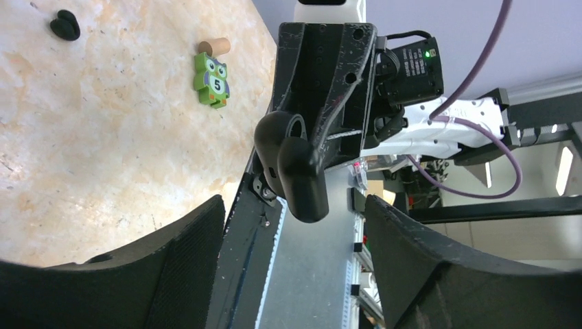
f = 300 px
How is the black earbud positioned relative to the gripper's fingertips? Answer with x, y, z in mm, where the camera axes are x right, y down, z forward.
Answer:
(-207, -141, 114)
